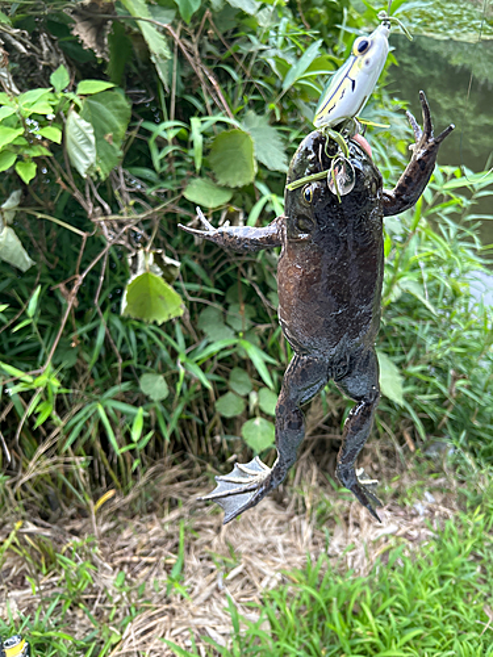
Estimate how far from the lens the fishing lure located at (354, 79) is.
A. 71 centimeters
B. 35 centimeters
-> B. 35 centimeters
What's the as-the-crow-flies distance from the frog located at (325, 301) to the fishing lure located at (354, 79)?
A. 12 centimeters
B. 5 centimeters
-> A. 12 centimeters
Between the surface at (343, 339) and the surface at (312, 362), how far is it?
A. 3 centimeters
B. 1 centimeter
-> A. 3 centimeters
